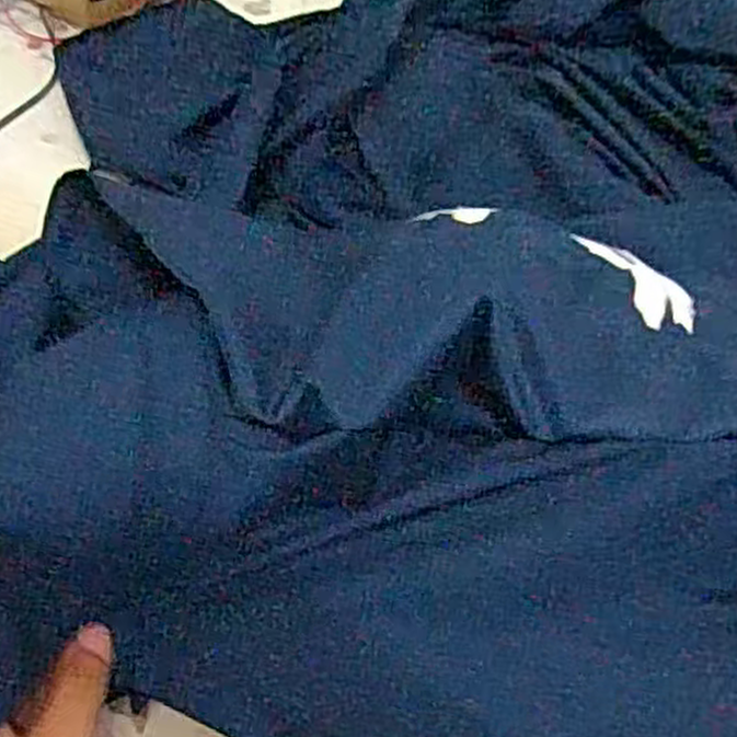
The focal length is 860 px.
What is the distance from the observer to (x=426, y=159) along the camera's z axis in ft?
1.68

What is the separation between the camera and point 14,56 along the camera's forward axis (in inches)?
24.31

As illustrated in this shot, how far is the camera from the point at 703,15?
1.873ft

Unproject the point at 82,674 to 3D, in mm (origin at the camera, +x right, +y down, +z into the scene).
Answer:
(-103, 110, 292)

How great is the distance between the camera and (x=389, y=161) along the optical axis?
0.51m

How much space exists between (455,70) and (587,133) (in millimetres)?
91

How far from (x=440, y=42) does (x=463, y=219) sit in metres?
0.21

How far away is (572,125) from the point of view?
541 millimetres

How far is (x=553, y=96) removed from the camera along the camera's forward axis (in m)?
0.55

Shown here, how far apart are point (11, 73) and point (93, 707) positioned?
0.48 metres

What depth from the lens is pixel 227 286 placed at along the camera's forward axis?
377 millimetres

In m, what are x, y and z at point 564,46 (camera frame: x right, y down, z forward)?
(0.121, -0.199, 0.571)

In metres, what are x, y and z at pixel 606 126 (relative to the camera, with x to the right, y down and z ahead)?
(0.142, -0.144, 0.548)

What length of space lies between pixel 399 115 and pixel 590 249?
0.597 feet

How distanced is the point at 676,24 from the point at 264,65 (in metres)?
0.26

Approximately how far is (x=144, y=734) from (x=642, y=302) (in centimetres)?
29.2

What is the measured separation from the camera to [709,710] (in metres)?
0.34

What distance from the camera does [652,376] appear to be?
0.38 meters
